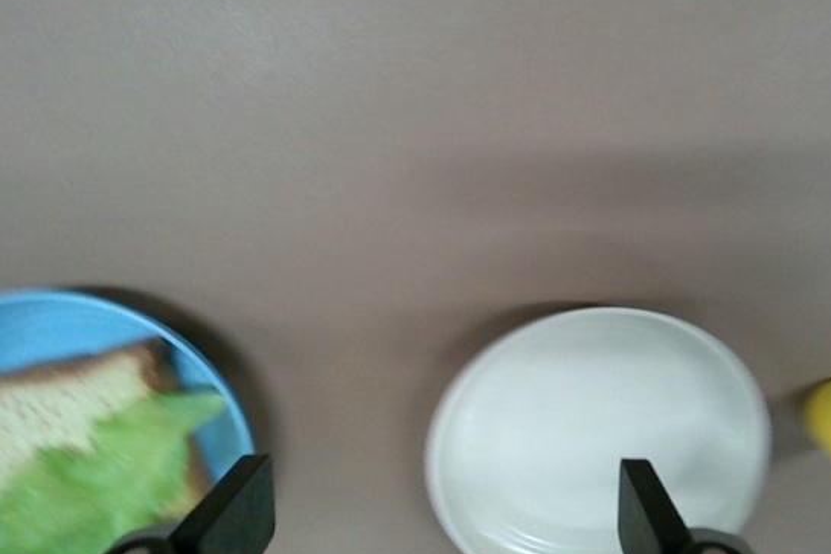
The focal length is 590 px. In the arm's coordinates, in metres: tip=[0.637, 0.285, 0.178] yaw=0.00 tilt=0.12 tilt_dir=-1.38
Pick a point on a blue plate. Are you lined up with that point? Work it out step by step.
Blue plate: pixel (46, 324)
Spot straight below the gripper: (461, 289)
Offset right in the image ≈ -0.224 m
Offset up in the image ≈ -0.009 m
Image right, in the arm's axes = (cos(yaw), sin(yaw)) = (cos(0.00), sin(0.00)) = (1.000, 0.000)
Image up, in the arm's axes = (-sin(yaw), cos(yaw)) = (0.000, 1.000)
Move = offset right × image right + offset up × image up = -0.224 × (1.000, 0.000) + (-0.009) × (0.000, 1.000) = (-0.224, -0.009) m
Goal = tip + move = (0.637, 0.285) + (-0.224, -0.009) = (0.413, 0.276) m
Length of the move = √((-0.224)² + (-0.009)²) = 0.224 m
Lined up (within 0.02 m)? 0.224 ≥ 0.02, so no
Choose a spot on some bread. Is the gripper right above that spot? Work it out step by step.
Bread: pixel (52, 403)
Spot straight below the gripper: (461, 289)
Offset right in the image ≈ -0.226 m
Offset up in the image ≈ -0.053 m
Image right, in the arm's axes = (cos(yaw), sin(yaw)) = (cos(0.00), sin(0.00)) = (1.000, 0.000)
Image up, in the arm's axes = (-sin(yaw), cos(yaw)) = (0.000, 1.000)
Move = offset right × image right + offset up × image up = -0.226 × (1.000, 0.000) + (-0.053) × (0.000, 1.000) = (-0.226, -0.053) m
Goal = tip + move = (0.637, 0.285) + (-0.226, -0.053) = (0.411, 0.232) m
Length of the move = √((-0.226)² + (-0.053)²) = 0.232 m
Lined up (within 0.02 m)? 0.232 ≥ 0.02, so no
